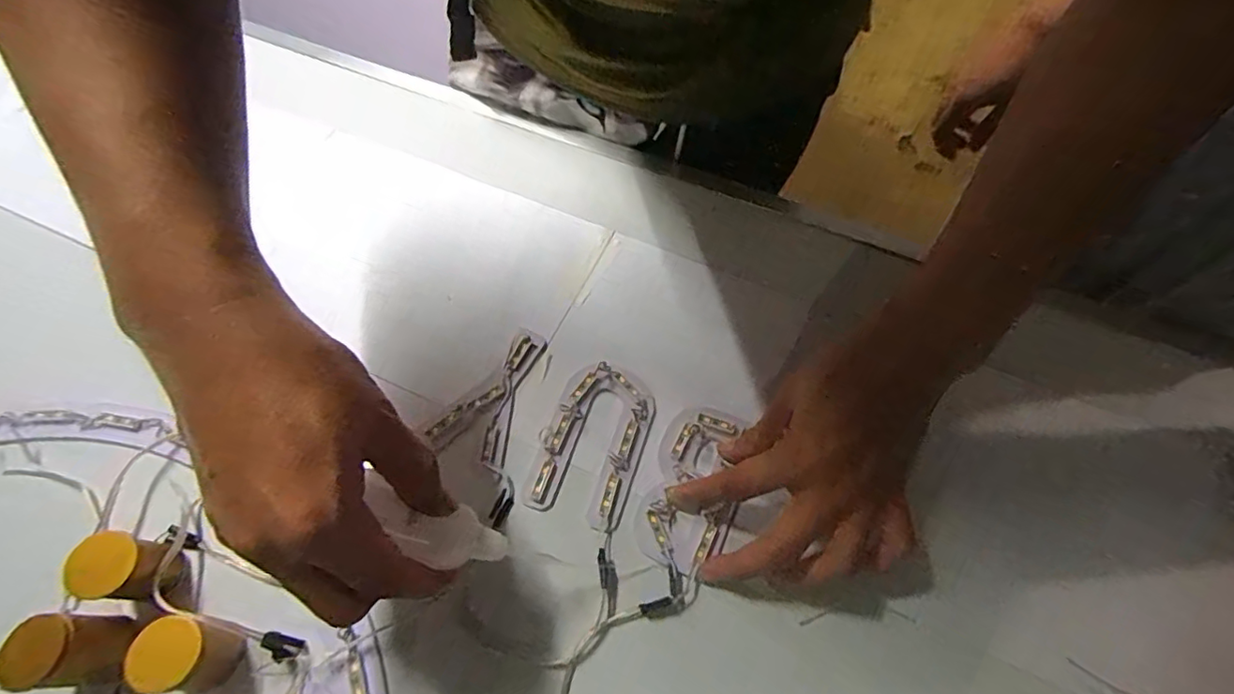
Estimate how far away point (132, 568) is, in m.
0.297
